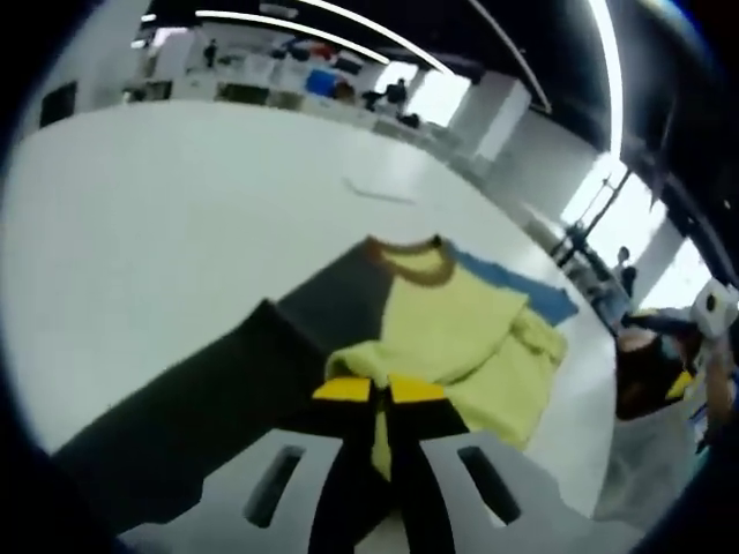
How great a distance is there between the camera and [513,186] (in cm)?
418.0

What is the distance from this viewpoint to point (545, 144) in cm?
349.3

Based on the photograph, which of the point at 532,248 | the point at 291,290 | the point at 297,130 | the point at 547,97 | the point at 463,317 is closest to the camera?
the point at 291,290

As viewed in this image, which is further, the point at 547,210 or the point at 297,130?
the point at 547,210

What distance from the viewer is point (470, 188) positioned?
2.909 feet

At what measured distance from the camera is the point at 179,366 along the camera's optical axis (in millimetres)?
95

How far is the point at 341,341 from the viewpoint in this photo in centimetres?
15.9

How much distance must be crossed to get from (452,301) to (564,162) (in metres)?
5.030

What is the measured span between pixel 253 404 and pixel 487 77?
508.4 centimetres

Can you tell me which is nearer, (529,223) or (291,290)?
(291,290)

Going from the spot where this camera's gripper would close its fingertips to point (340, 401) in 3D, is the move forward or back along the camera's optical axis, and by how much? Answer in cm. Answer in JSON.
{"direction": "back", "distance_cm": 3.9}

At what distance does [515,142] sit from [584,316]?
495.0 cm

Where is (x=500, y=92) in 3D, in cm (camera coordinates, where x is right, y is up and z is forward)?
(210.6, 306.1, 301.2)

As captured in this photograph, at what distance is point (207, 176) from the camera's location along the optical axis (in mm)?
230

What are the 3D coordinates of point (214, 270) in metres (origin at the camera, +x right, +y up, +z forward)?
(-0.122, 0.000, 0.154)

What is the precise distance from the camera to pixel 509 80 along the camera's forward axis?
2.809m

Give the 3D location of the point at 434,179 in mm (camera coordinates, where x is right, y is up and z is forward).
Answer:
(171, 276, 694)

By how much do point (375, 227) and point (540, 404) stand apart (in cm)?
27.5

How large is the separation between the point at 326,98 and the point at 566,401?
2367mm

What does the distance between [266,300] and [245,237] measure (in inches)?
3.28

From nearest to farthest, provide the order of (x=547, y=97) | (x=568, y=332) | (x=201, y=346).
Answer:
1. (x=201, y=346)
2. (x=568, y=332)
3. (x=547, y=97)

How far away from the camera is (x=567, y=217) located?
3463mm

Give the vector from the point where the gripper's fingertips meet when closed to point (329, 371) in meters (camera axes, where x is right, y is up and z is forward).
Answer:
(-0.021, 0.001, -0.013)

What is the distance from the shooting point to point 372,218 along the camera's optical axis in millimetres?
319

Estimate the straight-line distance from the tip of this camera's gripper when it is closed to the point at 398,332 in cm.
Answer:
6.5

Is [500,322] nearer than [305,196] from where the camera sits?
Yes

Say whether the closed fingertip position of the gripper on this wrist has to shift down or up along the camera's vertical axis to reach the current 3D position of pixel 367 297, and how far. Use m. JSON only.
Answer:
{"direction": "up", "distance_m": 0.029}
